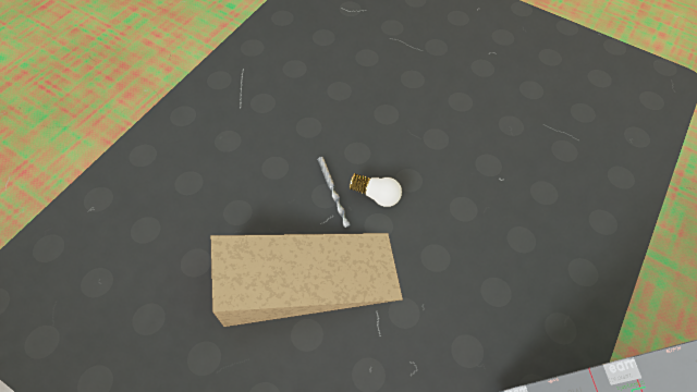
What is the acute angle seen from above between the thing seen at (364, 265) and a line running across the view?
9 degrees
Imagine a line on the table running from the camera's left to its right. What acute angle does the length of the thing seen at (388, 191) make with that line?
19 degrees
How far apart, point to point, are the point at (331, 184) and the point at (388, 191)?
0.04 meters
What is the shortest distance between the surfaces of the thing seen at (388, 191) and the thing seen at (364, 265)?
0.02 meters
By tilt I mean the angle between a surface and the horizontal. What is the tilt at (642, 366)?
59 degrees
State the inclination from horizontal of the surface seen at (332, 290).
16 degrees
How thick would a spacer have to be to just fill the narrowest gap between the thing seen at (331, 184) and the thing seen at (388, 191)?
0.01 meters
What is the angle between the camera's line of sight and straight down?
29 degrees
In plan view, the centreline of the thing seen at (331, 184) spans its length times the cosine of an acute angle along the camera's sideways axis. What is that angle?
70 degrees
